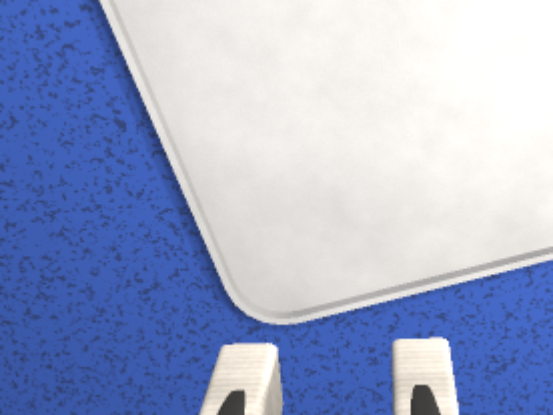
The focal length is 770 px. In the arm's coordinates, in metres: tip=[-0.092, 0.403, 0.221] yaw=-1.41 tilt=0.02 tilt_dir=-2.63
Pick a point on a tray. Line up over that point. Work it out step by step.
Tray: at (367, 51)
Going straight down, the gripper lands at: (359, 18)
Error right in the image ≈ 0.003 m
Error up in the image ≈ -0.018 m
Image right, in the arm's axes = (cos(yaw), sin(yaw)) = (cos(-1.41), sin(-1.41)) = (0.160, -0.987)
Image up, in the arm's axes = (-sin(yaw), cos(yaw)) = (0.987, 0.160)
Move = error right × image right + error up × image up = 0.003 × (0.160, -0.987) + (-0.018) × (0.987, 0.160) = (-0.017, -0.006) m
Goal = tip + move = (-0.092, 0.403) + (-0.017, -0.006) = (-0.109, 0.397) m
Length of the move = √((-0.017)² + (-0.006)²) = 0.018 m
Lined up before the move (within 0.02 m)? 0.018 < 0.02, so yes
